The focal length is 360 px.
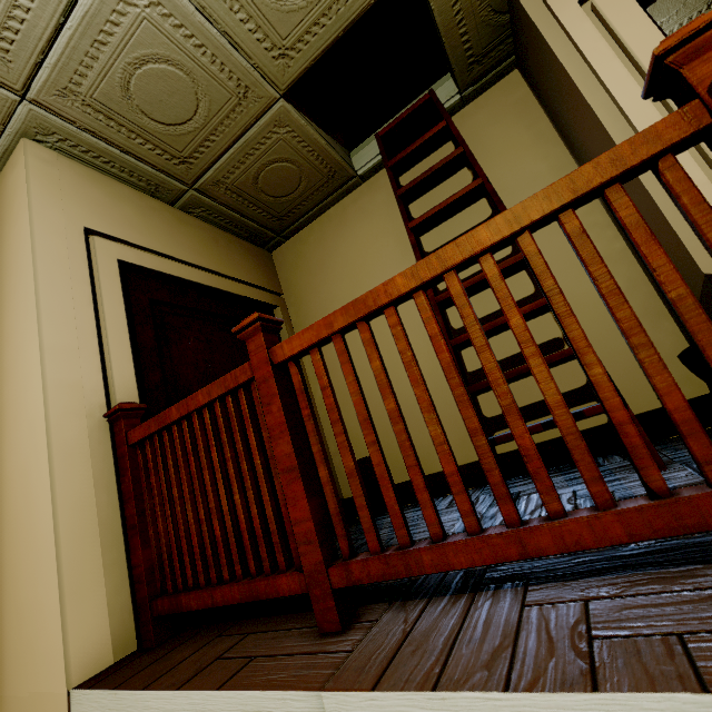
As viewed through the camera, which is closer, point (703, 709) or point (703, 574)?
point (703, 709)

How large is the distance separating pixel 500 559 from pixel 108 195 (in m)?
3.01

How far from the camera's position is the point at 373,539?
107 cm

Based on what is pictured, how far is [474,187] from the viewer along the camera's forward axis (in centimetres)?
228

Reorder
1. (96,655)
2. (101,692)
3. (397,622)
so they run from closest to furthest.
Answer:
(397,622) < (101,692) < (96,655)

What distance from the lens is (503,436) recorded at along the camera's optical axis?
188cm

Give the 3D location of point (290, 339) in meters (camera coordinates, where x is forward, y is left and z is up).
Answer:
(1.27, 0.23, 0.06)

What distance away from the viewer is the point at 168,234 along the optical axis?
273cm

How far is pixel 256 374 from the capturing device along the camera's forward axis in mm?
1331

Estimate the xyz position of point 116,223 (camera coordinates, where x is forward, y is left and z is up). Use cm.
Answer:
(238, 160, 89)

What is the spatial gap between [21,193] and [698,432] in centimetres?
310

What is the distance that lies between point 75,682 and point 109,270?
201 centimetres

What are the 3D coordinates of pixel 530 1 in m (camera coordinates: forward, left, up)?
(2.02, -0.99, 2.01)

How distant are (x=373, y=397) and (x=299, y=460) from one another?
1907 mm

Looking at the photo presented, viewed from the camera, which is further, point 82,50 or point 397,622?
point 82,50

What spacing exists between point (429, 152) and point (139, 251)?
2.22m

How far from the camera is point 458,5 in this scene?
2.18 metres

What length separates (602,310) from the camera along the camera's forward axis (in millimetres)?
2314

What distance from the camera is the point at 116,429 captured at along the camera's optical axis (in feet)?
5.87

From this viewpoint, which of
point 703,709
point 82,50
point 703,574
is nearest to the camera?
point 703,709

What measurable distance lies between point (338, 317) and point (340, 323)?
22 mm

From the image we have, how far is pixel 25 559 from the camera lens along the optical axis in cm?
161

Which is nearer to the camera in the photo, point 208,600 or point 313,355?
point 313,355
